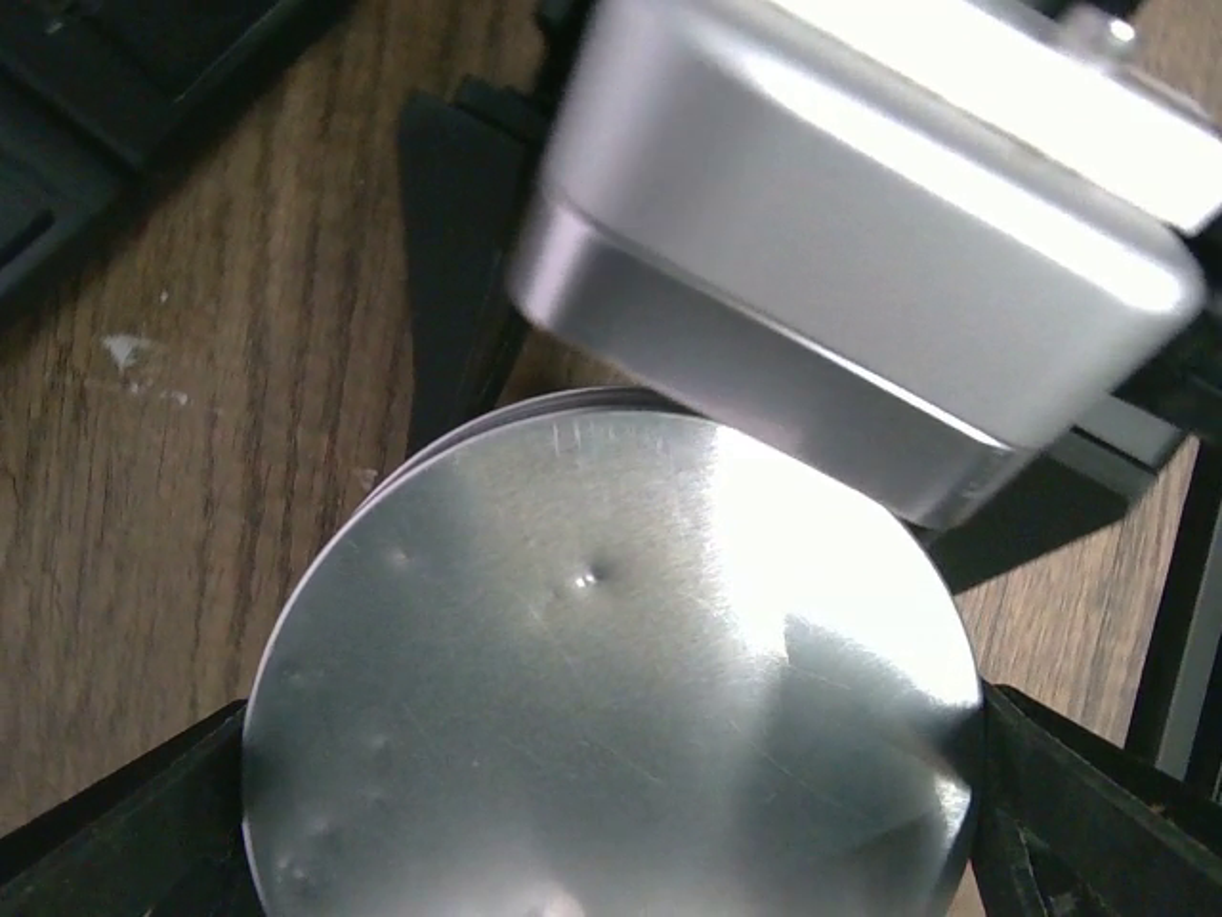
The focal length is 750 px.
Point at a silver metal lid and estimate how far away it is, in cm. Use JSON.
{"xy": [617, 663], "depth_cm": 8.1}
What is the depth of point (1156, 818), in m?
0.061
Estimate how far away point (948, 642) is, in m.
0.082
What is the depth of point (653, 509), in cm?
7.9
